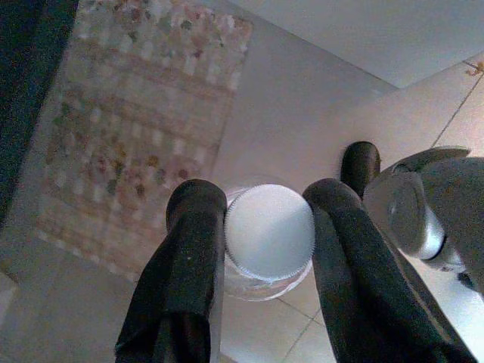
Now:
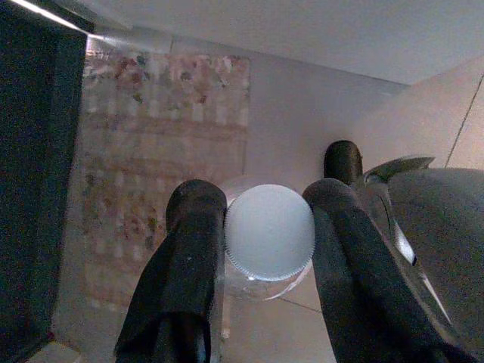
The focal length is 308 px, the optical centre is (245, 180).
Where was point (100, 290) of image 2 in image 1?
[51, 223]
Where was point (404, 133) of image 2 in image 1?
[384, 134]
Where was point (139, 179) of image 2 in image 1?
[115, 119]
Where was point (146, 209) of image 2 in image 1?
[116, 152]
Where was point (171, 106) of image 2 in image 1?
[164, 52]
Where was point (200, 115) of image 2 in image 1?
[191, 69]
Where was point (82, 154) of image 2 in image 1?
[63, 80]
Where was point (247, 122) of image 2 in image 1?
[236, 88]
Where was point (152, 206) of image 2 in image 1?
[123, 150]
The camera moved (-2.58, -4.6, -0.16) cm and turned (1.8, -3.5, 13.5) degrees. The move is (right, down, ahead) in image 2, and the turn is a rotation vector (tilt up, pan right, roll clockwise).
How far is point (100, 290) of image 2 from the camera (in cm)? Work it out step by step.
Match in image 1: (51, 223)
Lens distortion: small
With the camera's turn undone = (51, 223) rotated by (-1.8, 3.5, -13.5) degrees = (91, 272)
Shift in y = 272 − 290 = -18 px
Pixels from centre = 272 − 180 = 92 px
Depth = (focal length × move down − pixels from centre × move ahead) / shift = (308 × (-4.6) − 92 × (-0.16)) / (-18) = (-1416.8 − (-14.72)) / (-18) = -1402.08 / (-18) = 77.9 cm
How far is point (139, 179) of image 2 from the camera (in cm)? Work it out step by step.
Match in image 1: (115, 119)
Lens distortion: small
With the camera's turn undone = (115, 119) rotated by (-1.8, 3.5, -13.5) degrees = (128, 159)
Shift in y = 159 − 179 = -20 px
Pixels from centre = 159 − 180 = -21 px
Depth = (focal length × move down − pixels from centre × move ahead) / shift = (308 × (-4.6) − (-21) × (-0.16)) / (-20) = (-1416.8 − 3.36) / (-20) = -1420.16 / (-20) = 71.0 cm
